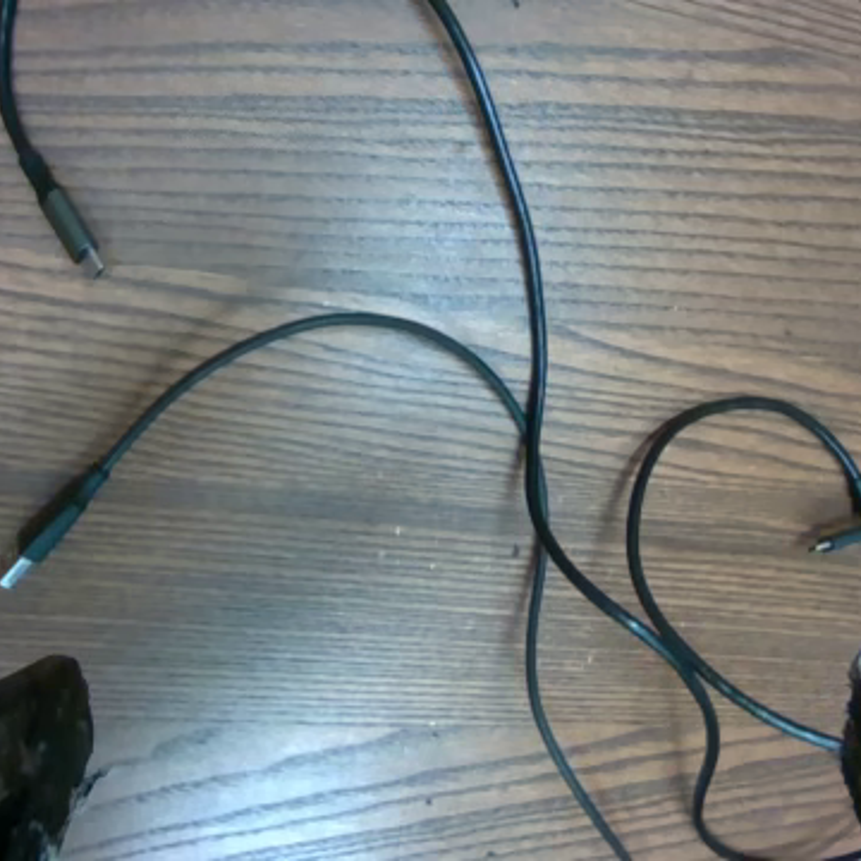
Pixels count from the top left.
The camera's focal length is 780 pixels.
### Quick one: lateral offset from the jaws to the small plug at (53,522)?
About 5.5 in left.

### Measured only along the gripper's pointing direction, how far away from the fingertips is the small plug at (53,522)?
Still 5.7 in.

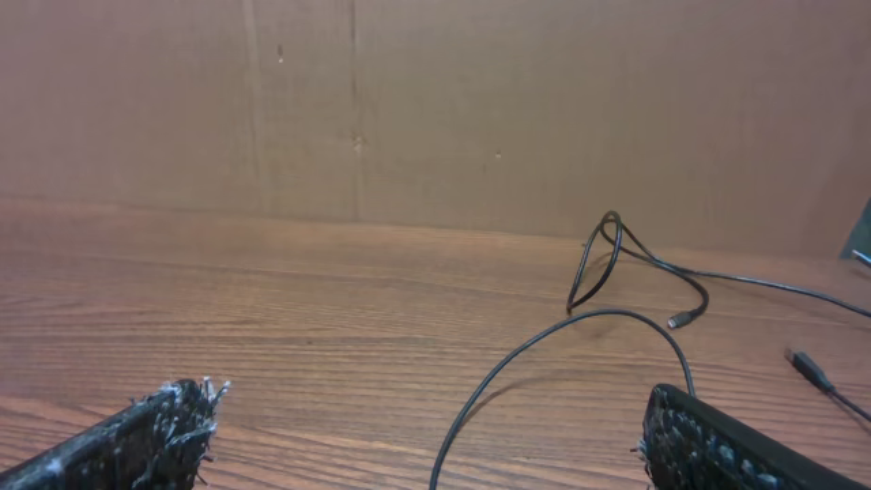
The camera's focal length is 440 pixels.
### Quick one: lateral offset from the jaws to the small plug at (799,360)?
About 12.6 in right.

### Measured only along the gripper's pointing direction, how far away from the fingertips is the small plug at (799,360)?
Still 9.3 in.

